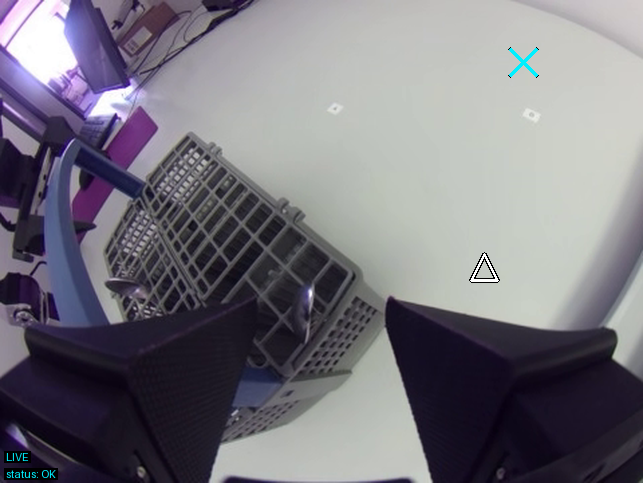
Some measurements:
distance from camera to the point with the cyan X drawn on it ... 26.9 centimetres
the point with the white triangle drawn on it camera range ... 22.3 centimetres
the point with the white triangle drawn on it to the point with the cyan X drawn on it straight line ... 27.4 centimetres
